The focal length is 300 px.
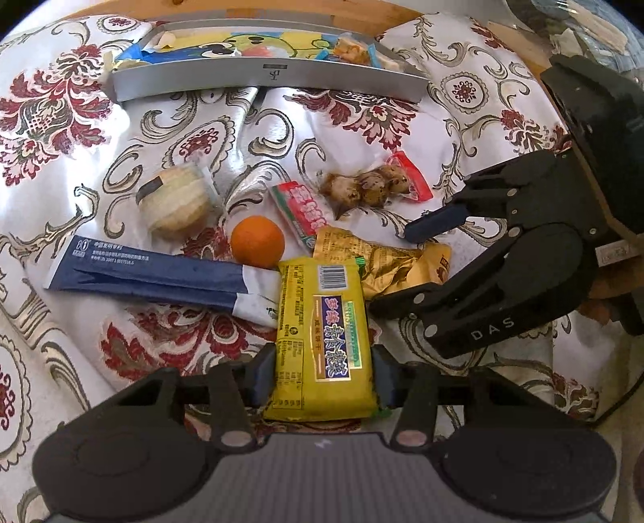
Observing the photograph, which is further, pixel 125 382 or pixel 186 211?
pixel 186 211

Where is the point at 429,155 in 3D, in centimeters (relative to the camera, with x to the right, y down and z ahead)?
(11.1, -13.0, 28.3)

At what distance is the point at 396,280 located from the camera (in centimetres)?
19.1

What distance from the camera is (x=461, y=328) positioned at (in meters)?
0.116

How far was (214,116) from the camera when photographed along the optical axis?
0.232 metres

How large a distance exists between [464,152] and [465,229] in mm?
135

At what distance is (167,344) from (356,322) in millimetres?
106

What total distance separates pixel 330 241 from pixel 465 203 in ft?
0.333

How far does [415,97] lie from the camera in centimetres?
29.6

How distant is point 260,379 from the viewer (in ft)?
0.343

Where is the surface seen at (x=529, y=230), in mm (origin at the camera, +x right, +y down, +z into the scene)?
(100, -24, 120)

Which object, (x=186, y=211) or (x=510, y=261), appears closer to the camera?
(x=510, y=261)

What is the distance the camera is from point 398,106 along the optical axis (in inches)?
10.77

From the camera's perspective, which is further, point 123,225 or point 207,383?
point 123,225

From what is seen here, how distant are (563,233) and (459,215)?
102mm

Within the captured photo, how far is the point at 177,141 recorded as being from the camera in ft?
0.714

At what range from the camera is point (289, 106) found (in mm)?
242

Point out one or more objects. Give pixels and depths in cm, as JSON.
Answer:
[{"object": "yellow packet", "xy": [324, 338], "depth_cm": 14.7}, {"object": "gold pouch", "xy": [382, 266], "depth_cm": 19.7}]
